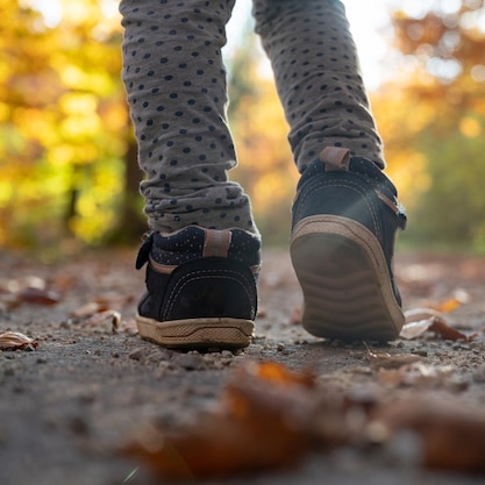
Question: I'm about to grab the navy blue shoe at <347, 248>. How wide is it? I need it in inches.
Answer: 2.6 inches

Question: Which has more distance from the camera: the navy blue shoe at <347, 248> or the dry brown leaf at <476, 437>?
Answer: the navy blue shoe

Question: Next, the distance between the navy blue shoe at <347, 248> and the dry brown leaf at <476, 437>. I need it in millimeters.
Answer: 248 millimeters

